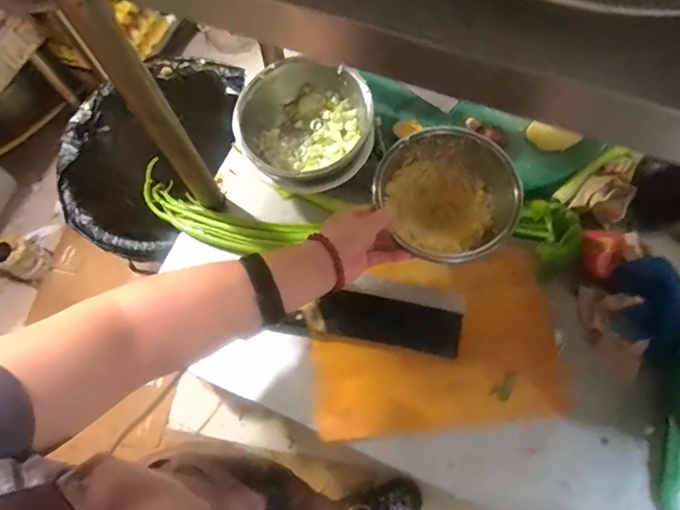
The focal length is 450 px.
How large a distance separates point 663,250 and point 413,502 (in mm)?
922

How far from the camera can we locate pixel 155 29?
1621 millimetres

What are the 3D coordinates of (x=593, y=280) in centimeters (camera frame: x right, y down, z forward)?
(36.2, 3.7, 64.2)

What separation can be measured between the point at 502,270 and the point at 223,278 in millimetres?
400

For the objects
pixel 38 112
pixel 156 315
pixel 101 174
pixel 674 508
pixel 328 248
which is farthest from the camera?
pixel 38 112

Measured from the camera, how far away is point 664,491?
560mm

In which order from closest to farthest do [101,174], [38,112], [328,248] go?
[328,248] < [101,174] < [38,112]

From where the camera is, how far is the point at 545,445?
0.586 m

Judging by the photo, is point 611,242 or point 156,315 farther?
point 611,242

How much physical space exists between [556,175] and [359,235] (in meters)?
0.352

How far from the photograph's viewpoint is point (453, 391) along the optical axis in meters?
0.602

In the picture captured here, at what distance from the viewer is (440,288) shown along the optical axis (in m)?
0.630

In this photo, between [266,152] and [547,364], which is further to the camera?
[266,152]

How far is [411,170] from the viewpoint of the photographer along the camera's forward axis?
0.606 metres

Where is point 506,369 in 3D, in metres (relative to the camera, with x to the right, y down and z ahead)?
(0.226, 0.156, 0.610)

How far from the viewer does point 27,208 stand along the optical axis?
1.646 m

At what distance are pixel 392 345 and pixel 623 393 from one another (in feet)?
0.989

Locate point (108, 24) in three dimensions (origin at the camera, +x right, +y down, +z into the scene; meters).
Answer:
(-0.208, -0.207, 0.403)

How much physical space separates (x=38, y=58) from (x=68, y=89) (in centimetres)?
17.3

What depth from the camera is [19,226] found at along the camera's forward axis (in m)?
1.627

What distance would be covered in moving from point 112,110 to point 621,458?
114.1 cm

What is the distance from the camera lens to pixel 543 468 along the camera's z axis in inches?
22.93

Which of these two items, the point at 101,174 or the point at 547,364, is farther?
the point at 101,174
